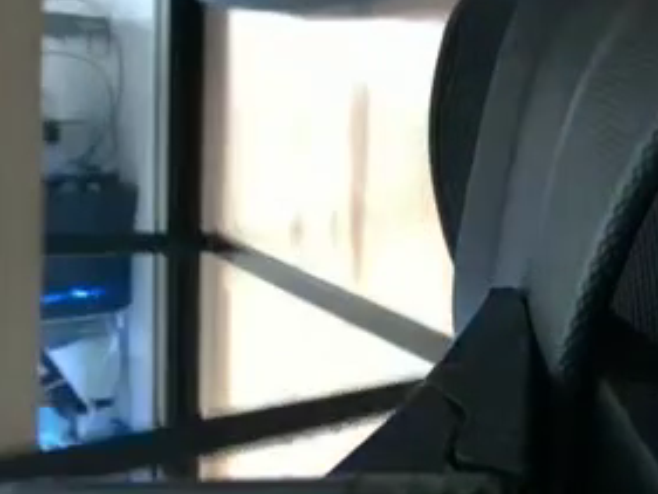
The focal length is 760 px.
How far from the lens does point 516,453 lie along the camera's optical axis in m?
0.061

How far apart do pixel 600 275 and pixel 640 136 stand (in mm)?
15

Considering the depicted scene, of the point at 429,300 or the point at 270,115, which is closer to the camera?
the point at 429,300

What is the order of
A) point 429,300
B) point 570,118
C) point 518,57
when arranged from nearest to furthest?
point 570,118 → point 518,57 → point 429,300

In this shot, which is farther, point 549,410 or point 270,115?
point 270,115

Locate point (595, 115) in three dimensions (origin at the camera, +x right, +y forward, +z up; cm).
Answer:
(3.3, 8.8, 1.6)

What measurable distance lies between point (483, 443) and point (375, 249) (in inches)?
9.40

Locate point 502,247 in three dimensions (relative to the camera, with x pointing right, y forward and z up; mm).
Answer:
(26, 113, 0)

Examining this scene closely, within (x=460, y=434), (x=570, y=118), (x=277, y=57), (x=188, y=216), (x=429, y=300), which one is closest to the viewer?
(x=460, y=434)

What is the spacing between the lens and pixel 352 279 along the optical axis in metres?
0.314

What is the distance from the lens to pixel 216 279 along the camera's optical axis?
1.365ft

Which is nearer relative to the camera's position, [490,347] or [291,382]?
[490,347]

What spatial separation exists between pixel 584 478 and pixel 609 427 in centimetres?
1.2

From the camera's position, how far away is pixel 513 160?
4.57 inches

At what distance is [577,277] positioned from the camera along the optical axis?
8.0 centimetres

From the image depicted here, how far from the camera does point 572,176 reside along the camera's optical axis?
0.296 ft

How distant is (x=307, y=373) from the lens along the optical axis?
34.9 cm

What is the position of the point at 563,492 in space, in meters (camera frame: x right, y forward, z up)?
(0.027, 0.085, -0.028)

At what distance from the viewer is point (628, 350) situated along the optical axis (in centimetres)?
8.0

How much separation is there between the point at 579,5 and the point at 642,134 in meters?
0.042

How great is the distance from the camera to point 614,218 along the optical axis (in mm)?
75

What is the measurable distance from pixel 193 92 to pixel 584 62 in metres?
0.345
